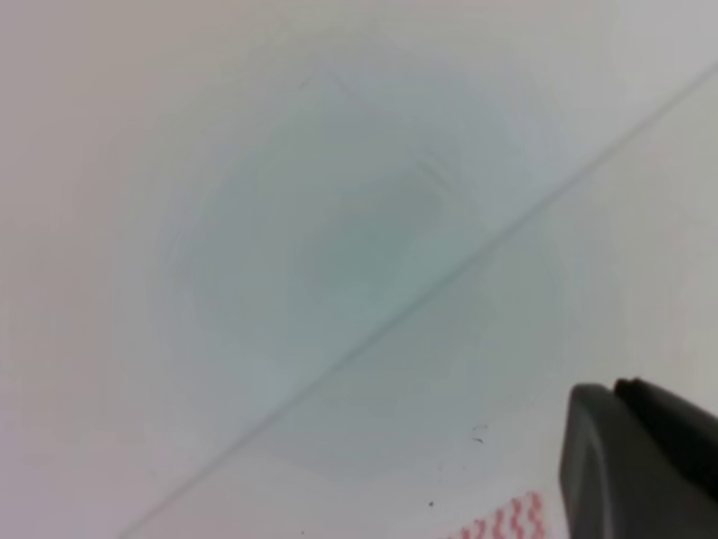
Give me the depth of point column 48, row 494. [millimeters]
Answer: Point column 48, row 494 sits about 955 mm away.
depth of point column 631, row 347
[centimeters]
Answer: Roughly 45.4 cm.
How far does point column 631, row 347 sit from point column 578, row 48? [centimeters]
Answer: That's roughly 33.8 cm.
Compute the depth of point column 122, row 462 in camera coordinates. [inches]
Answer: Estimated at 36.4 in.
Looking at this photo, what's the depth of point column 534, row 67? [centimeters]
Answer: I'd estimate 66.7 cm.
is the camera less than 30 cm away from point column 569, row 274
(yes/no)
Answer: No
